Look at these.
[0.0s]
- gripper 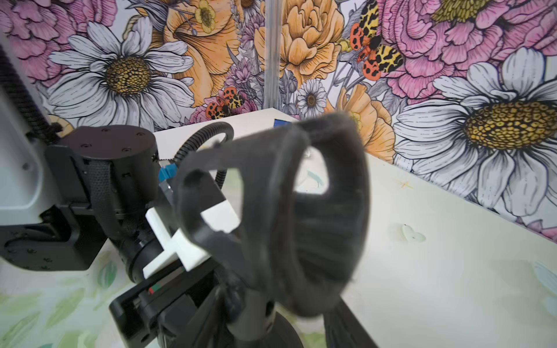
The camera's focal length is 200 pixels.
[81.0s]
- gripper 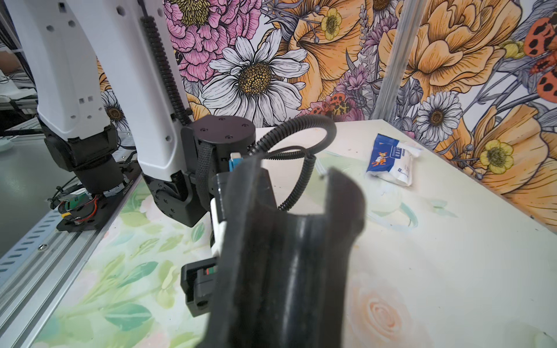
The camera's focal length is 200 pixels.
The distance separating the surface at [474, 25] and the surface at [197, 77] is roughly 66 cm.
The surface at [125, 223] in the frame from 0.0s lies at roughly 17 cm from the camera.
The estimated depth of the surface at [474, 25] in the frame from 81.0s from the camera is 41 cm.
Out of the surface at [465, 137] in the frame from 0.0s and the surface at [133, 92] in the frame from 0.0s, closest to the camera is the surface at [465, 137] in the frame from 0.0s.
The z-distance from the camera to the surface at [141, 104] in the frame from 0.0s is 52 cm.
